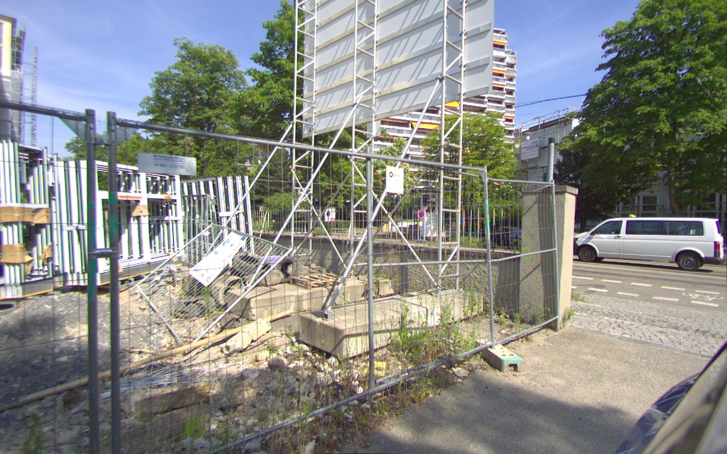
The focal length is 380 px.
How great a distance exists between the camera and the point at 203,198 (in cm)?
1019

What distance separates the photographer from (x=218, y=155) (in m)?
22.6

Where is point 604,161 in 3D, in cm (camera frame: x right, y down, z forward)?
(1451, -346, 2223)

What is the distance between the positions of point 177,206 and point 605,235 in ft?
54.1

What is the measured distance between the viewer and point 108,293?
731 cm

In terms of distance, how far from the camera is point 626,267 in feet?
46.1

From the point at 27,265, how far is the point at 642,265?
18924 mm

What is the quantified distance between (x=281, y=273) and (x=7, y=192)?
17.0 feet

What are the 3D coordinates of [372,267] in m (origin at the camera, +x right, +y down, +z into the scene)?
(0.30, 0.92, 7.94)

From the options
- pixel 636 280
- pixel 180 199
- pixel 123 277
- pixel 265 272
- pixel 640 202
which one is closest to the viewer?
pixel 265 272

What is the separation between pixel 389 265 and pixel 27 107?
251 inches

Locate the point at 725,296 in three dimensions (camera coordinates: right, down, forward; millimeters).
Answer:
(8708, 1684, 8918)

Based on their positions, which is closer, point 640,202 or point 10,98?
point 10,98

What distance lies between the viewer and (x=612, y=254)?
623 inches

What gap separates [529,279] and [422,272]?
1.88 meters

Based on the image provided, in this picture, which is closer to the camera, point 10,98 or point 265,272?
point 10,98

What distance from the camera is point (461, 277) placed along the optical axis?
21.0 feet

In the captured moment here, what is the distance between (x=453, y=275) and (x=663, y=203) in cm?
3227

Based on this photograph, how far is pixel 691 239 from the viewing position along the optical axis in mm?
14018

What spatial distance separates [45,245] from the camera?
6.19 meters

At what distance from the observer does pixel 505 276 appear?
5.85m

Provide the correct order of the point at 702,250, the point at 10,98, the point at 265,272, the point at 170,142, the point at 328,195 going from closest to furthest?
the point at 10,98 < the point at 265,272 < the point at 702,250 < the point at 170,142 < the point at 328,195

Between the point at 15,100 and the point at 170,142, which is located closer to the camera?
the point at 15,100
